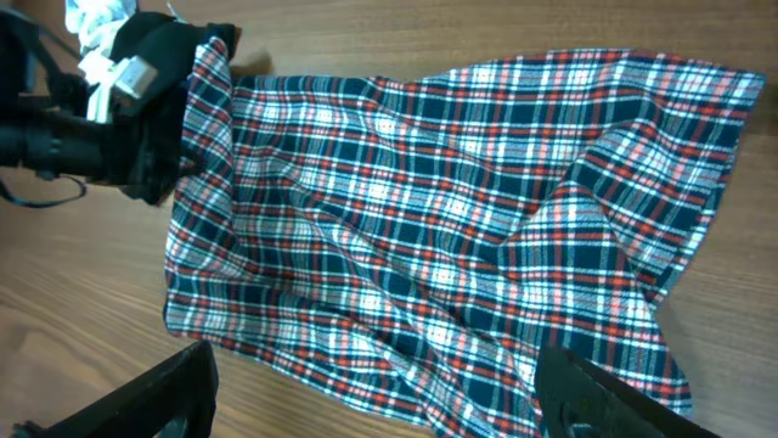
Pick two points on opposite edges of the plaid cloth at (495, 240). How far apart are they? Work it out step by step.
Actual size ≈ 51.2 cm
Endpoints: (170, 230), (697, 247)
Apparent size = √((697 − 170)² + (247 − 230)²) = 527 px
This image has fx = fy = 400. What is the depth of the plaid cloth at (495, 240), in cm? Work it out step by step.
Depth = focal length × actual size ÷ apparent size = 400 × 51.2 ÷ 527 = 38.9 cm
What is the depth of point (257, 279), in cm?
45.7
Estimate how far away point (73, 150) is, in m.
0.351
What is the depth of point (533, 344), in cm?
34.1
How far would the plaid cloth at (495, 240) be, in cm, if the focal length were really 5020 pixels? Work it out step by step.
Depth = focal length × actual size ÷ apparent size = 5020 × 51.2 ÷ 527 = 487.7 cm
